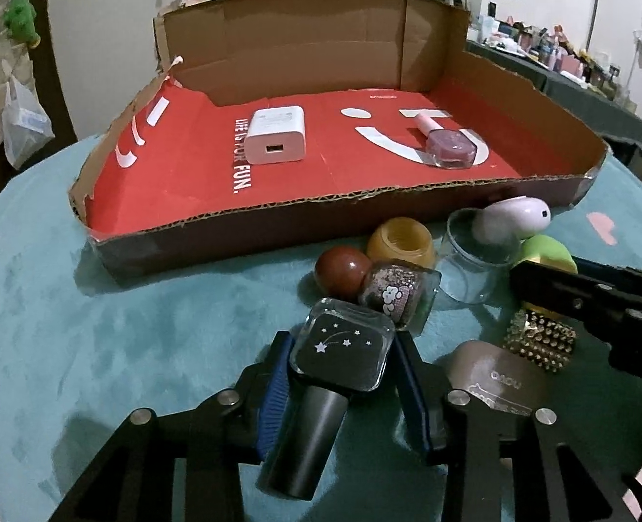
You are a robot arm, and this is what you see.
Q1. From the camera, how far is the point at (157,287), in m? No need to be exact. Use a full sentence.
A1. From where the picture was taken, the point at (157,287) is about 0.15 meters away.

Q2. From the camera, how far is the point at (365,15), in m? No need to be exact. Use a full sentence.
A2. From where the picture was taken, the point at (365,15) is about 0.26 meters away.

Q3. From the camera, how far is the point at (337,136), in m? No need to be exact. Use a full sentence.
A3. From where the picture was taken, the point at (337,136) is about 0.24 meters away.

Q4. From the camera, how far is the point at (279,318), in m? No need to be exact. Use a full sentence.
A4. From where the picture was taken, the point at (279,318) is about 0.14 meters away.

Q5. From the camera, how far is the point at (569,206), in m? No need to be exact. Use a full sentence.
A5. From where the picture was taken, the point at (569,206) is about 0.20 meters away.

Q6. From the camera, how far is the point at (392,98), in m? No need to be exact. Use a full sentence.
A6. From where the picture was taken, the point at (392,98) is about 0.32 meters away.

